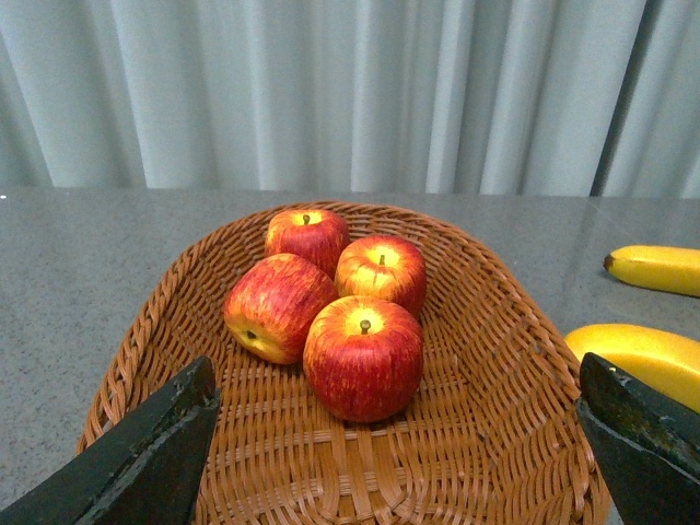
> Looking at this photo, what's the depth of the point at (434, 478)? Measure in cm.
22.4 cm
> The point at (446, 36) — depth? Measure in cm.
54.0 cm
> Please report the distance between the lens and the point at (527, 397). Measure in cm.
23.3 cm
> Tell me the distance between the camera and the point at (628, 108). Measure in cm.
58.5 cm
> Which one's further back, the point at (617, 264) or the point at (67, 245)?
the point at (67, 245)
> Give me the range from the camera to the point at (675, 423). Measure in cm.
7.3 cm
